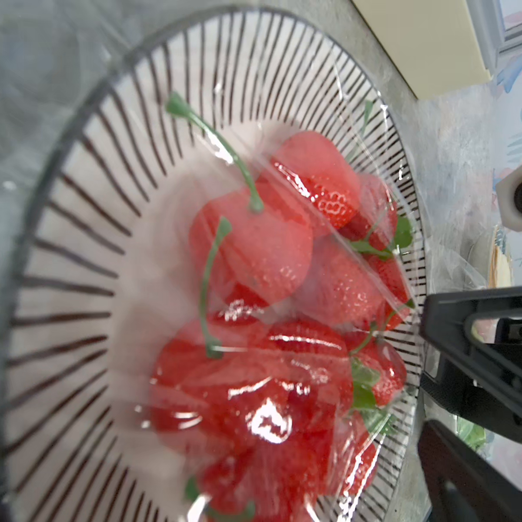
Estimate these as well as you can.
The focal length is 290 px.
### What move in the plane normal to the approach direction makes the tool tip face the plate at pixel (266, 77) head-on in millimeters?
Left by 6 mm, then up by 98 mm.

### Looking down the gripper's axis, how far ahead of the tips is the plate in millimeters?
68 mm.

